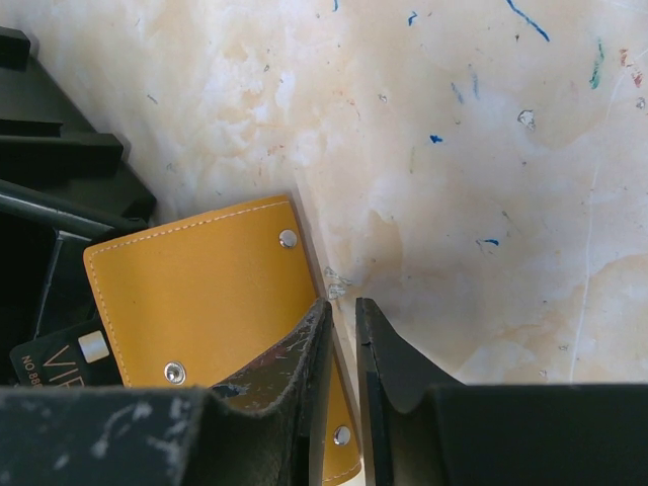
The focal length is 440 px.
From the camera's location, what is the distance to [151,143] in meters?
0.203

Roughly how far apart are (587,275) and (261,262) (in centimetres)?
10.1

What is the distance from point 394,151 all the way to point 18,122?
0.147m

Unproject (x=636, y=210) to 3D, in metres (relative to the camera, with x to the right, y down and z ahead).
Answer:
(0.077, -0.008, 0.102)

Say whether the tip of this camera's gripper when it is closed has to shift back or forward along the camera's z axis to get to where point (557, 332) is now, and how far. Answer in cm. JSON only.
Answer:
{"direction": "back", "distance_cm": 3.2}

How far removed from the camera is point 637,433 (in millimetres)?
30

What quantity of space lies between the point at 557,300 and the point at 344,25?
0.105 metres

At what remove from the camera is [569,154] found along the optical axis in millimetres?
108

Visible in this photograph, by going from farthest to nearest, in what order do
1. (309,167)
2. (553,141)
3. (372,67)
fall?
1. (309,167)
2. (372,67)
3. (553,141)

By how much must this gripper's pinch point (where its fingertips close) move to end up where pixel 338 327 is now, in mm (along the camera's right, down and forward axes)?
(-2, 9, 12)

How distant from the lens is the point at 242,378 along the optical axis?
0.271 ft

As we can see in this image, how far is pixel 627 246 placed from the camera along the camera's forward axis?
0.104m

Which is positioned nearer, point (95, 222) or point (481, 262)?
point (481, 262)

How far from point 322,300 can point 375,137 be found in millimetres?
57

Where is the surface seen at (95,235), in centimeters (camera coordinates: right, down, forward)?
(-8.5, -0.3, 17.0)

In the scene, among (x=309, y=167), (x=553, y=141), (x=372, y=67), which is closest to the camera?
(x=553, y=141)

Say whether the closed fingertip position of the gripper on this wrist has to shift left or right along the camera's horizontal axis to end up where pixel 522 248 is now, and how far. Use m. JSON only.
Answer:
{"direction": "right", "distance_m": 0.048}

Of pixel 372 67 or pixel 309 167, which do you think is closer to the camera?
pixel 372 67

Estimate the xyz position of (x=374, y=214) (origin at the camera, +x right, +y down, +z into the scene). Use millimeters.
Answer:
(17, -10, 144)

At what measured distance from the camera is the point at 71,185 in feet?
0.592

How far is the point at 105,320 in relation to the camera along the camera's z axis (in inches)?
6.52

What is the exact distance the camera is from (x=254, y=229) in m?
0.154

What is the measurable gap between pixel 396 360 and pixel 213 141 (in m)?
0.127

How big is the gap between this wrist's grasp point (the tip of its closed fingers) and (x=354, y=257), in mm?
17

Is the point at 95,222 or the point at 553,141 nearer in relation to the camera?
the point at 553,141

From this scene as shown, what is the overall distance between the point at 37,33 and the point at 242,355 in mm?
210

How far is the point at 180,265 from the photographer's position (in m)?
0.157
